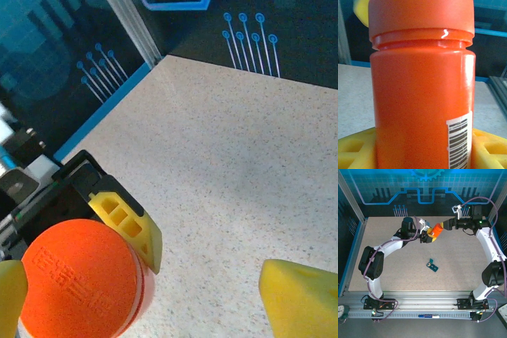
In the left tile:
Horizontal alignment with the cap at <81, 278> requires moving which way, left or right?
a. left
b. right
a

